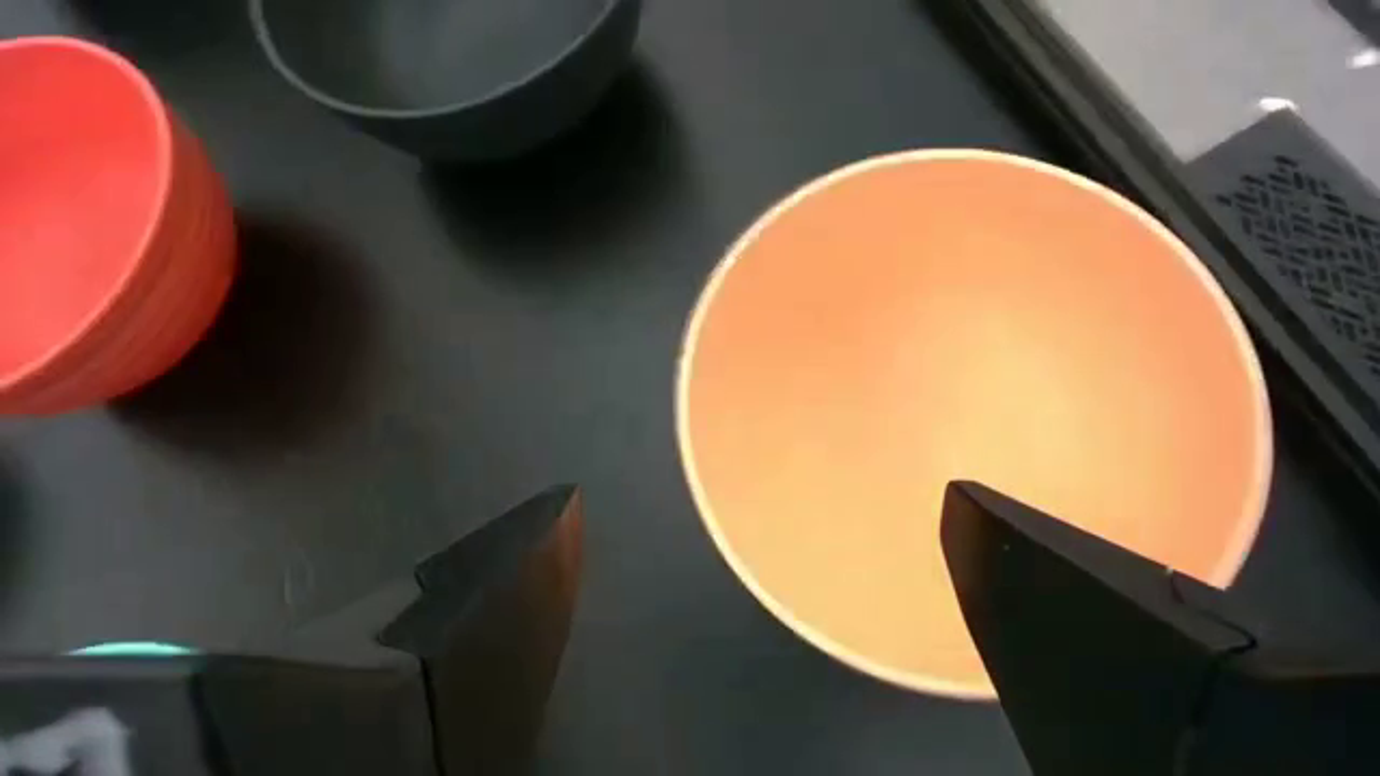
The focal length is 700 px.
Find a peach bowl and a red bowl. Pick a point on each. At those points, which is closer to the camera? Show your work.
Peach bowl: at (960, 326), depth ≈ 24.6 cm
Red bowl: at (117, 216), depth ≈ 30.2 cm
Comparison: 24.6 < 30.2
Answer: peach bowl
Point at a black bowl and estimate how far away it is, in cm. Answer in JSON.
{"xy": [462, 76], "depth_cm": 32.4}
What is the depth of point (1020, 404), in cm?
24.3
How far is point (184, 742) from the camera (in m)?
0.036
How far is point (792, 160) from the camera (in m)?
0.296
